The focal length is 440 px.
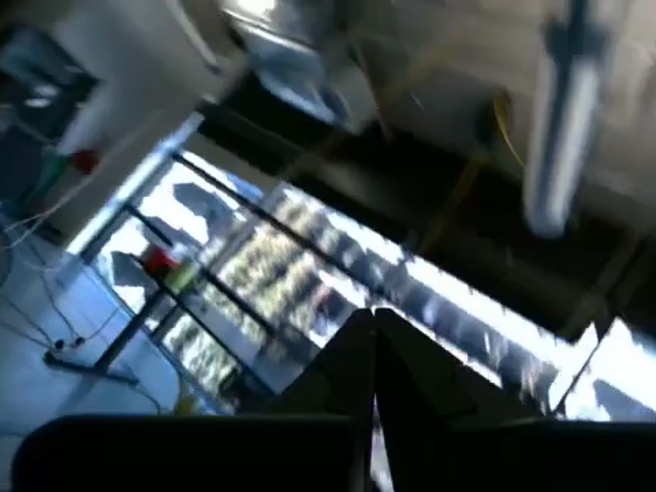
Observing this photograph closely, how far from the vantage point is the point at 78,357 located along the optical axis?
2866 mm

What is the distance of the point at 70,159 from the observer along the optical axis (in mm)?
3318

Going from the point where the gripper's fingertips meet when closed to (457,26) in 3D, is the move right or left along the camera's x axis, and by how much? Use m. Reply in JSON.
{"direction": "right", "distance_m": 0.729}

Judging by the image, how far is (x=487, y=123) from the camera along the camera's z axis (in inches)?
117.83

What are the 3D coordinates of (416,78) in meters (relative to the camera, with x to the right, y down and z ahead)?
(0.608, -1.156, 3.057)

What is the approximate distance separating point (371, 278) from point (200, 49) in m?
2.252

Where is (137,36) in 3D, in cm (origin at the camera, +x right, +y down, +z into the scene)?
(-140.9, -155.0, 326.3)

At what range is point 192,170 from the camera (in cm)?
394.5

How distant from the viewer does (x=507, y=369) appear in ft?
9.848

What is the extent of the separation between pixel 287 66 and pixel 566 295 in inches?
101.22

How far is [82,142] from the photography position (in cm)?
333.7

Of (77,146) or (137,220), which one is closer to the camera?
(77,146)

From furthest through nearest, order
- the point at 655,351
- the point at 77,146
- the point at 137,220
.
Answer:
the point at 137,220 > the point at 77,146 > the point at 655,351

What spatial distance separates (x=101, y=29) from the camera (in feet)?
10.238

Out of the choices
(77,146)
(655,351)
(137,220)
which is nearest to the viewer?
(655,351)

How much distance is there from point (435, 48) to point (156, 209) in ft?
8.490

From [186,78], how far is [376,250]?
6.891ft

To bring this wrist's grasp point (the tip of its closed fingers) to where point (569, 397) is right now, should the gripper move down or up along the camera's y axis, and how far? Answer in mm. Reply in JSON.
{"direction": "down", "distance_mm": 946}

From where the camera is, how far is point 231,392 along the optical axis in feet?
10.612

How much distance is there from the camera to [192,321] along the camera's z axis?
11.276 ft

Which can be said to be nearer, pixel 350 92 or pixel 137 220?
pixel 350 92

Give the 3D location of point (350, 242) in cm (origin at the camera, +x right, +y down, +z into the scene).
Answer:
(18.1, -2.7, 356.2)

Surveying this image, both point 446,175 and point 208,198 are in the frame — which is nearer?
point 446,175

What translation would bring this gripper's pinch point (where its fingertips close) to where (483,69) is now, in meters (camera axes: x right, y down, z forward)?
(0.919, -1.081, 2.537)

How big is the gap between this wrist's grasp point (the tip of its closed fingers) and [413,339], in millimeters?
26

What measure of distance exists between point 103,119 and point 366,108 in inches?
80.07

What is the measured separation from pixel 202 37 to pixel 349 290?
7.321ft
